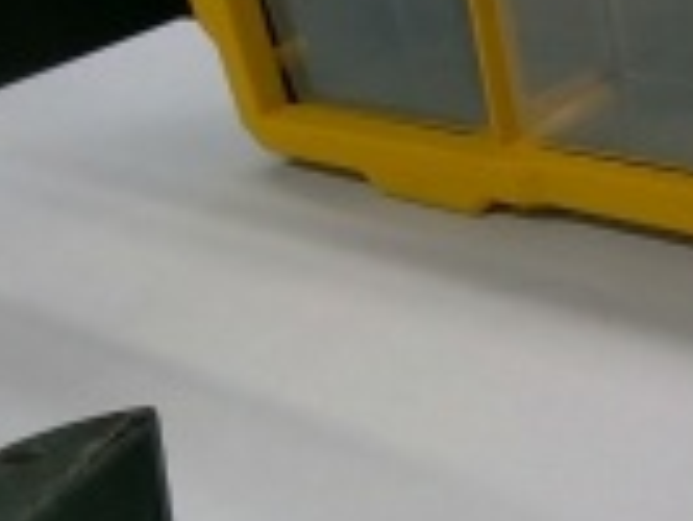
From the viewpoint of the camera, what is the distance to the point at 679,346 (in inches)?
11.90

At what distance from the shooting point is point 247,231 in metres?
0.442

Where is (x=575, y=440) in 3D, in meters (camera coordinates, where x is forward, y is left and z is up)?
(0.278, -0.057, -0.045)

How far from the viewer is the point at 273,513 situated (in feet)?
0.931

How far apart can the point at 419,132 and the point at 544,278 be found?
0.093 meters

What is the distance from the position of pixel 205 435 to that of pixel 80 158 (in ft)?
0.874

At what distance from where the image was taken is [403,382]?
32.2 cm

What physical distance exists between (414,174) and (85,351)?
12.7 cm

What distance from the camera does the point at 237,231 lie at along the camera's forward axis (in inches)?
17.49

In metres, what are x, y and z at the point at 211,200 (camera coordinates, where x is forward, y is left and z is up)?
(0.479, 0.050, 0.023)

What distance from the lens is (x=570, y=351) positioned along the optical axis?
31.5cm

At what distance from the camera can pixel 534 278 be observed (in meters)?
0.357

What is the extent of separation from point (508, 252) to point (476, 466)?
0.115m

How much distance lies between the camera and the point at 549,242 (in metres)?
0.379

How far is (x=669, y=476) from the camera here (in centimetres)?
25.6

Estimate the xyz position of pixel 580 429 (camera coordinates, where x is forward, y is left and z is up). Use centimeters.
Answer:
(28.0, -5.9, -4.3)

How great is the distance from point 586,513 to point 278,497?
79mm
